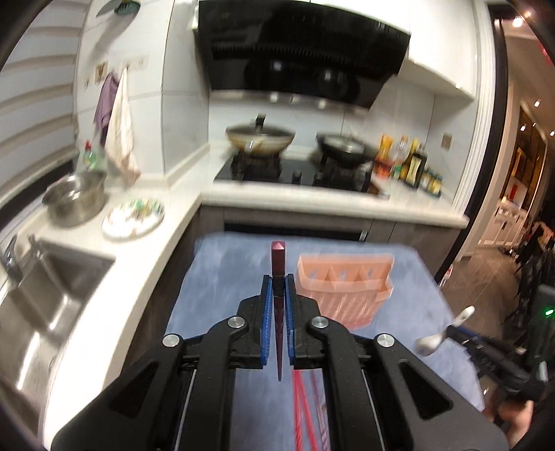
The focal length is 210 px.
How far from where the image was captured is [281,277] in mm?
117

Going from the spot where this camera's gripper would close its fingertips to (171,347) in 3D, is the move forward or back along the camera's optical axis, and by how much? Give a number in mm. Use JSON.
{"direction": "back", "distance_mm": 72}

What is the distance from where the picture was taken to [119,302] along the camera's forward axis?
30.1cm

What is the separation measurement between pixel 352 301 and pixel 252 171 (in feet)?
2.371

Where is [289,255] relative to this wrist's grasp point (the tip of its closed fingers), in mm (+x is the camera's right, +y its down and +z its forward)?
(30, 47, 440)

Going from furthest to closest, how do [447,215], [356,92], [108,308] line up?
1. [356,92]
2. [447,215]
3. [108,308]

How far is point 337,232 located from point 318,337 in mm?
799

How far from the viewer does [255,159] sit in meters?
0.965

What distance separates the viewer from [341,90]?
919 mm

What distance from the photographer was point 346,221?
808 millimetres

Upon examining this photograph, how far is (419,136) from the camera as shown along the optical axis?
114.2cm

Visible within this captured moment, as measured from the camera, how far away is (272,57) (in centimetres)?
76.5

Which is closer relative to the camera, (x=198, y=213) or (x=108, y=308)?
(x=108, y=308)

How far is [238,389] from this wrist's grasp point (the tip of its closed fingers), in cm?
28.3

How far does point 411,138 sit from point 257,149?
1.076 meters

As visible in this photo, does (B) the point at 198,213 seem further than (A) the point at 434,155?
No

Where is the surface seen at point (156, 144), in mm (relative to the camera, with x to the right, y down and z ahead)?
(-424, -281, 619)

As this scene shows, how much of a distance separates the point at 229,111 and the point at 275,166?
0.480 metres

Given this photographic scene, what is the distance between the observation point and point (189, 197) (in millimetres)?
672

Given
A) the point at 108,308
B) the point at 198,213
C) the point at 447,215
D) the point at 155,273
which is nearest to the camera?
the point at 108,308

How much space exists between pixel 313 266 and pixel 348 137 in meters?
0.806

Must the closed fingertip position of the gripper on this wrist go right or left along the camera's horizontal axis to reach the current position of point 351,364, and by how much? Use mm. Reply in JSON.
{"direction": "right", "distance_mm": 22}

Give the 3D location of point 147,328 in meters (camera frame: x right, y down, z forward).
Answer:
(-0.290, 0.231, 0.371)

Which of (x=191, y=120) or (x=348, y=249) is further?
(x=191, y=120)

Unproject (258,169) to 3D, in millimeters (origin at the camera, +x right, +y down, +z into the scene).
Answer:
(-86, -247, 930)

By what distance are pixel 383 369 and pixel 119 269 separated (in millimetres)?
498

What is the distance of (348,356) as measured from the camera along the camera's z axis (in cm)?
5.5
